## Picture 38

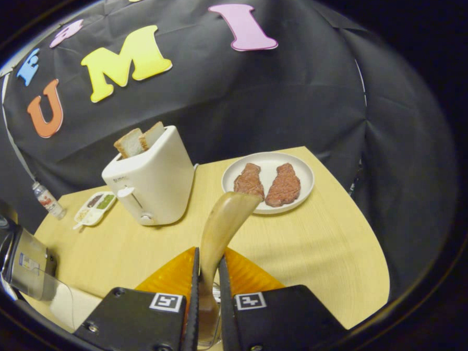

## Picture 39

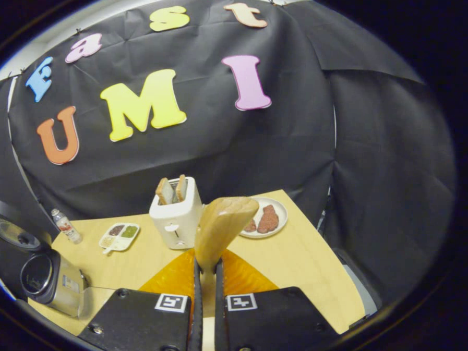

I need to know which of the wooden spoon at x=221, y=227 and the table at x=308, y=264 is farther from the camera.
the table

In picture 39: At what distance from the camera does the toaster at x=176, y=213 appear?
40.3 centimetres

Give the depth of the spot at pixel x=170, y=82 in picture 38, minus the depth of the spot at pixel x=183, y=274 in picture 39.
38.1 centimetres

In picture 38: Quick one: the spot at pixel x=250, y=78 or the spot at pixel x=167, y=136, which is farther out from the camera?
the spot at pixel x=250, y=78

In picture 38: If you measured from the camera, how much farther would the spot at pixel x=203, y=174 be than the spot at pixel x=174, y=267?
37.3 centimetres

